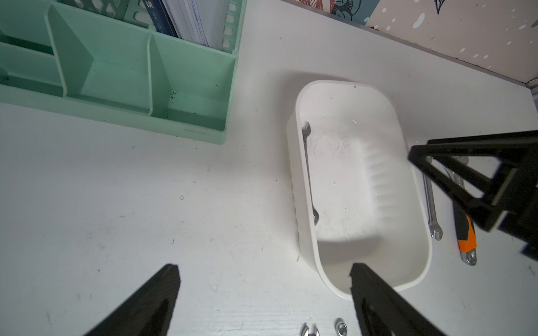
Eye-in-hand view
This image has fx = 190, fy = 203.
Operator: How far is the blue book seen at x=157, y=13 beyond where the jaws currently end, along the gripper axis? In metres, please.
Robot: 0.15 m
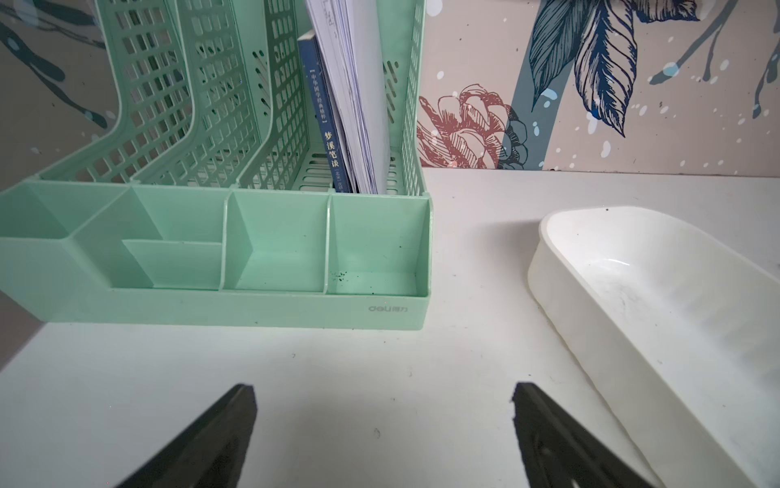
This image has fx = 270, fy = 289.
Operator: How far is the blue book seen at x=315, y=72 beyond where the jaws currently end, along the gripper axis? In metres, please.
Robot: 0.14 m
